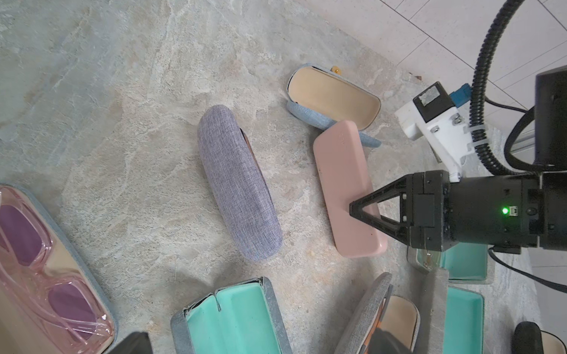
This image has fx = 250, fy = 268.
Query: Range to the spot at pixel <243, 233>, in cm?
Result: 24.9 centimetres
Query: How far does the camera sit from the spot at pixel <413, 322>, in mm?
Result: 330 millimetres
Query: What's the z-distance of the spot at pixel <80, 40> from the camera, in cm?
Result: 27.7 centimetres
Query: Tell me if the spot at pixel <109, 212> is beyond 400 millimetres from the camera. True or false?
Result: false
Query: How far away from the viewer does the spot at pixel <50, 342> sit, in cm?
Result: 17.3 centimetres
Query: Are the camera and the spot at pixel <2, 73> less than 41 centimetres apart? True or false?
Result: true
